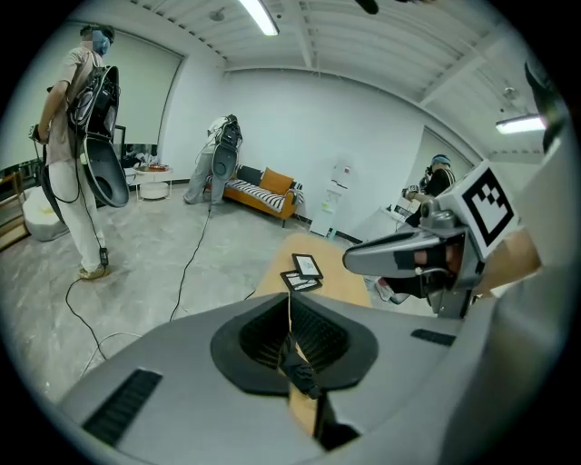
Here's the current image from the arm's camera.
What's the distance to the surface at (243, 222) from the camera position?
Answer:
1838 millimeters
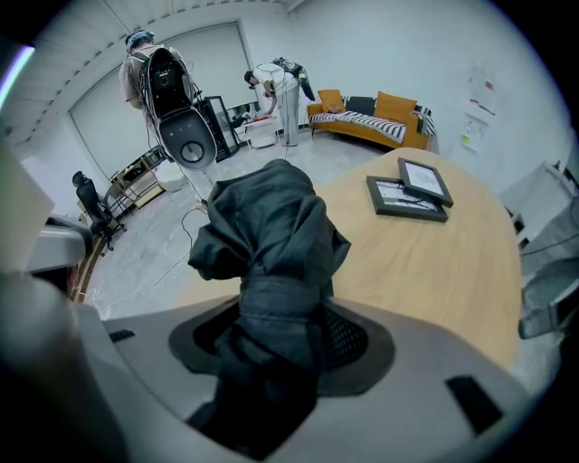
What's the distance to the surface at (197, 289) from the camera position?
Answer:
187 millimeters
